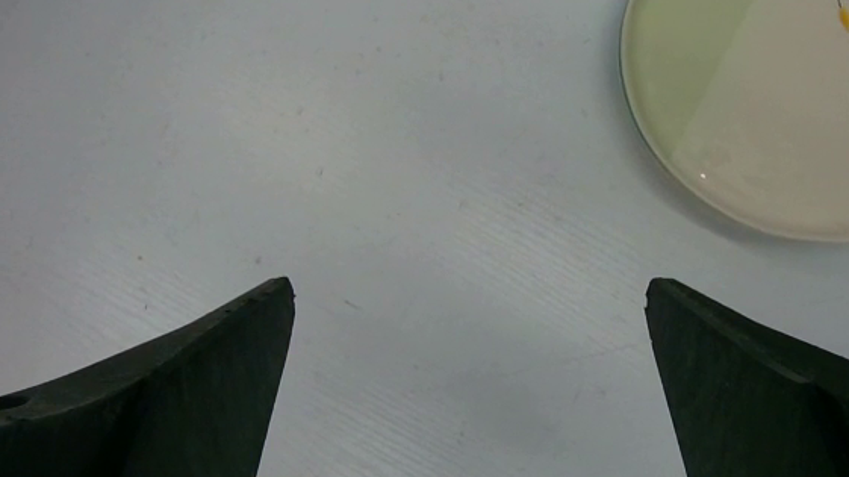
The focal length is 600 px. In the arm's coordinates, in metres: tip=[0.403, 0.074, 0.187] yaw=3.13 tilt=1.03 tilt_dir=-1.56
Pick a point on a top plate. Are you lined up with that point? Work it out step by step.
Top plate: pixel (789, 21)
Spot straight below the gripper: (483, 305)
Offset right in the image ≈ 0.189 m
Offset up in the image ≈ 0.167 m
Image right, in the arm's axes = (cos(yaw), sin(yaw)) = (cos(3.13), sin(3.13)) = (-1.000, 0.012)
Image up, in the arm's axes = (-sin(yaw), cos(yaw)) = (-0.012, -1.000)
Move = offset right * image right + offset up * image up = 0.189 * (-1.000, 0.012) + 0.167 * (-0.012, -1.000) = (-0.191, -0.165) m
Target = tip + move = (0.403, 0.074) + (-0.191, -0.165) = (0.212, -0.091) m
Distance to move = sqrt((-0.191)^2 + (-0.165)^2) = 0.252 m
Lined up (within 0.02 m)? 0.252 >= 0.02, so no
